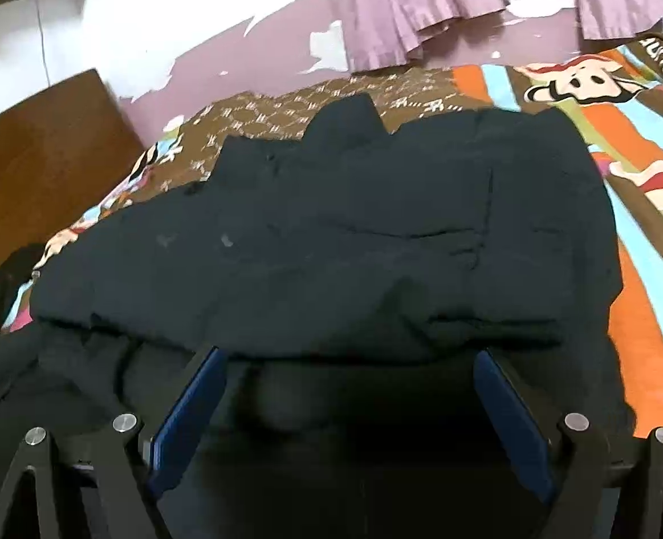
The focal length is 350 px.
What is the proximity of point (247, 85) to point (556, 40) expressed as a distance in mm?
1048

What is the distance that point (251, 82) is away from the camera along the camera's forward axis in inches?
42.23

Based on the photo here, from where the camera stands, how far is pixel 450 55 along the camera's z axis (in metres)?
0.867

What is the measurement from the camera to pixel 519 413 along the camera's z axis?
0.246 feet

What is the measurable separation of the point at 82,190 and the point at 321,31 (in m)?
0.984

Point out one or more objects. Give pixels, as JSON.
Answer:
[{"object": "wooden headboard", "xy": [3, 167]}, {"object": "large black padded jacket", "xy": [356, 230]}]

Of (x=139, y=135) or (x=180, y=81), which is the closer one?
(x=180, y=81)

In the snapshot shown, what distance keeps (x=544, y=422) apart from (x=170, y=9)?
143.3 centimetres

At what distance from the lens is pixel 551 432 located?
0.064m

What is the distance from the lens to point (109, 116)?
110.9cm

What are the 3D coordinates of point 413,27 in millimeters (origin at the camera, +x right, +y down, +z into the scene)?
(212, -652, 759)

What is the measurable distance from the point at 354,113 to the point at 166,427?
0.374 metres

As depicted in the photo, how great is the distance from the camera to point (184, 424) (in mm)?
79

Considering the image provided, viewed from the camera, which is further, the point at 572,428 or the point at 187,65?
the point at 187,65

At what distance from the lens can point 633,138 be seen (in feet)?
1.287

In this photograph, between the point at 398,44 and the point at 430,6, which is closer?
the point at 430,6

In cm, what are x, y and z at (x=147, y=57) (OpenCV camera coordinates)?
(-73.5, -81.3, 104.2)

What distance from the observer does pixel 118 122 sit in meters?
1.158
